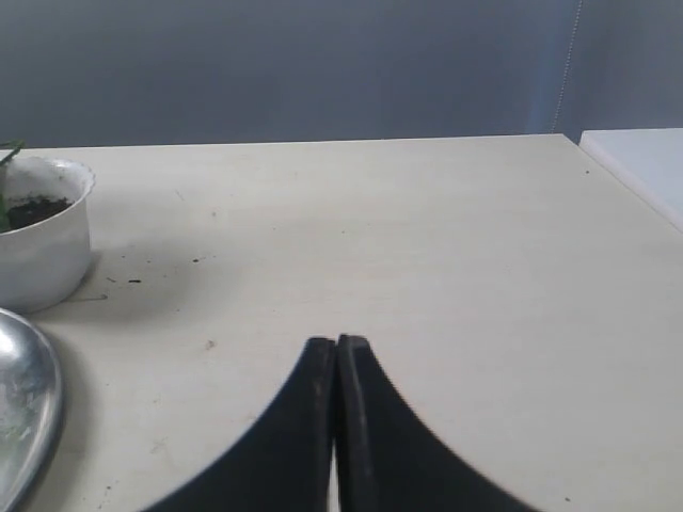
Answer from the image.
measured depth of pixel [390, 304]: 0.412 m
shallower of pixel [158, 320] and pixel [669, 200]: pixel [158, 320]
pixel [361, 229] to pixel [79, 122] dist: 0.556 m
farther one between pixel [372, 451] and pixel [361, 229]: pixel [361, 229]
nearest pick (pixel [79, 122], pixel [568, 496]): pixel [568, 496]
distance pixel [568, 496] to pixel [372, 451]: 0.266 m
